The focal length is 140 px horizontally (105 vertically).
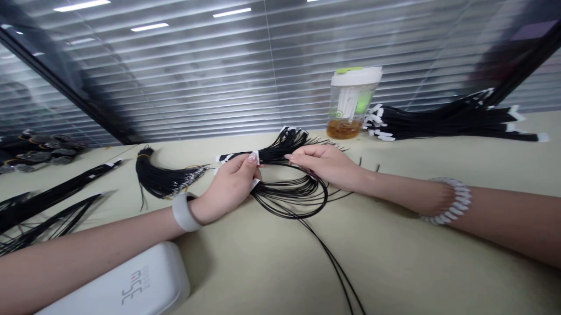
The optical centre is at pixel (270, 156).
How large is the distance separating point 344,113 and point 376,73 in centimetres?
9.8

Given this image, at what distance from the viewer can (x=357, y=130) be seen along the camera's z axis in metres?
0.337

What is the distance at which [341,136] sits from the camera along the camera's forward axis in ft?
1.174

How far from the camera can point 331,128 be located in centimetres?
36.2

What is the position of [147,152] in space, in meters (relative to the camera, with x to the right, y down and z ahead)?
(-0.344, -0.014, 0.402)

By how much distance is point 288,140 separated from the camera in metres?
0.352

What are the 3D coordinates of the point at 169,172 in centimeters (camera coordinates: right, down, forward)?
(-21.9, 4.8, 31.1)

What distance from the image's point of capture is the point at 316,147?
0.690 ft

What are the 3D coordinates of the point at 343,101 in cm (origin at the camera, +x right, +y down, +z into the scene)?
(15.3, -15.4, 30.1)

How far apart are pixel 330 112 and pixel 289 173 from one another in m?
0.218

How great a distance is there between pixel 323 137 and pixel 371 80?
16.6 cm

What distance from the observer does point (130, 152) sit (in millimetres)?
437

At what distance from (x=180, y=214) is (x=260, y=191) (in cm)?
10.0

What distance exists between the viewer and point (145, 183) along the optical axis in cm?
29.4

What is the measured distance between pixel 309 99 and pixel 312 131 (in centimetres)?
18.7

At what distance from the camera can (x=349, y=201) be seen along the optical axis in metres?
0.196

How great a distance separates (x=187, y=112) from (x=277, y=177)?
0.412 meters

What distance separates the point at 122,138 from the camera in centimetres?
50.8
